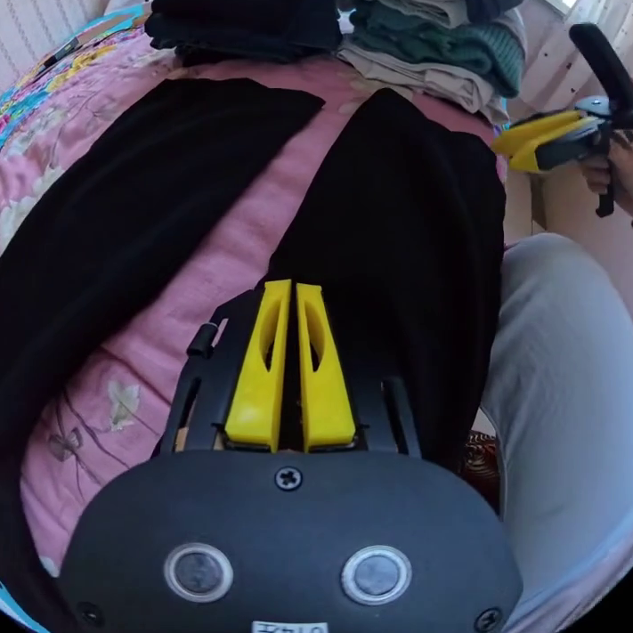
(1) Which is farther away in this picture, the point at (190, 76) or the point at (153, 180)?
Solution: the point at (190, 76)
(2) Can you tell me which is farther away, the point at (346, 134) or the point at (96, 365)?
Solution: the point at (346, 134)
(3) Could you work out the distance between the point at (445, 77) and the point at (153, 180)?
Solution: 39.9 cm
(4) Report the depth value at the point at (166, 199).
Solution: 18.1 cm
